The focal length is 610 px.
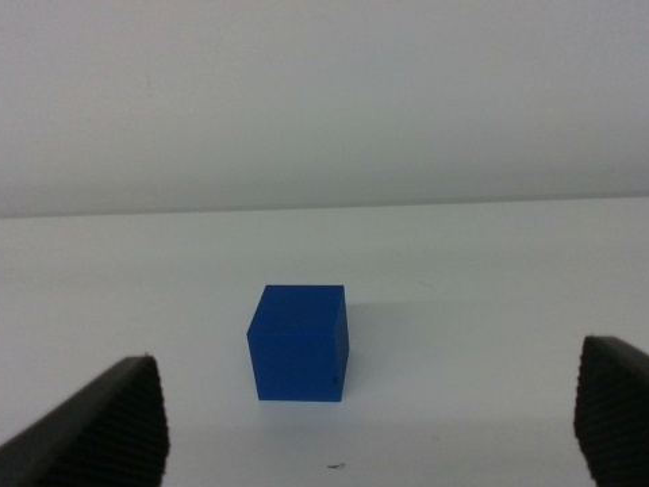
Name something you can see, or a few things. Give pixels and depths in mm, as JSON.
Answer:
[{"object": "blue cube", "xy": [299, 342], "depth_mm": 341}]

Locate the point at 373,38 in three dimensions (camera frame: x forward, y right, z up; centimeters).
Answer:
(57.3, 4.6, 19.2)

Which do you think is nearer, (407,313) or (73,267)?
(407,313)

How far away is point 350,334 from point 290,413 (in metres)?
0.08

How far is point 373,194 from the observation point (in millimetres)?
657

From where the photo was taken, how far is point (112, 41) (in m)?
0.59

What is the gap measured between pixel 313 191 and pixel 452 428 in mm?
370

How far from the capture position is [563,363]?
1.239 ft

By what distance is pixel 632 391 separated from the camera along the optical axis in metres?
0.10

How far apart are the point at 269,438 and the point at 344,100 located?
0.37m

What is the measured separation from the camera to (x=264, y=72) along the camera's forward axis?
1.959 feet

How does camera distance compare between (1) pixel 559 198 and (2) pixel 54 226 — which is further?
(1) pixel 559 198

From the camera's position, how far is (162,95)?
0.62 m

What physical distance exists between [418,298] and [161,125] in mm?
339

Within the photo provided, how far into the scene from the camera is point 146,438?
0.11 meters

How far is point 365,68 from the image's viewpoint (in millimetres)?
588

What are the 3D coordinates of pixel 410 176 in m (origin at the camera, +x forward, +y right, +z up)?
(0.644, 0.091, 0.071)

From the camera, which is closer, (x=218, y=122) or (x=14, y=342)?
(x=14, y=342)
